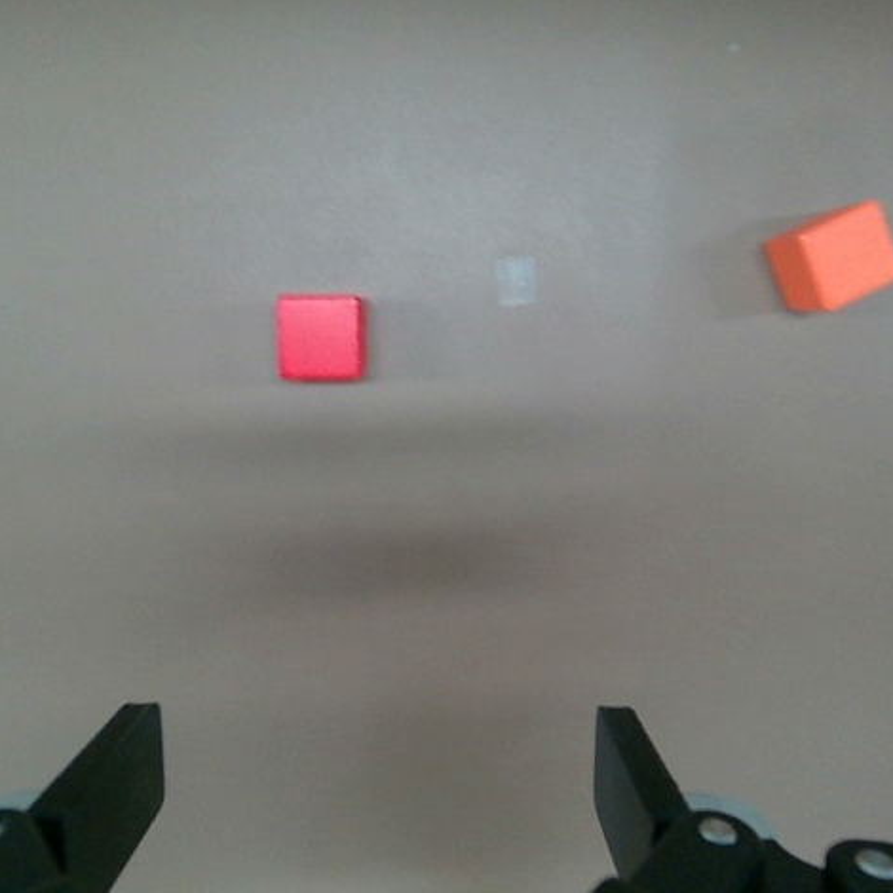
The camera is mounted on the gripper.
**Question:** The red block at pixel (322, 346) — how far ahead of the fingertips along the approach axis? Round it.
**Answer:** 11 inches

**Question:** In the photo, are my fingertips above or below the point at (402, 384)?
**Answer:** below

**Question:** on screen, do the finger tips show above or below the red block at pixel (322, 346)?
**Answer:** below

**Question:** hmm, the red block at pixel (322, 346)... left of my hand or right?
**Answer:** left

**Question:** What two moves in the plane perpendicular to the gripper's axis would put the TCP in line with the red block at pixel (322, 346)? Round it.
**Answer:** left 2 inches, then up 4 inches

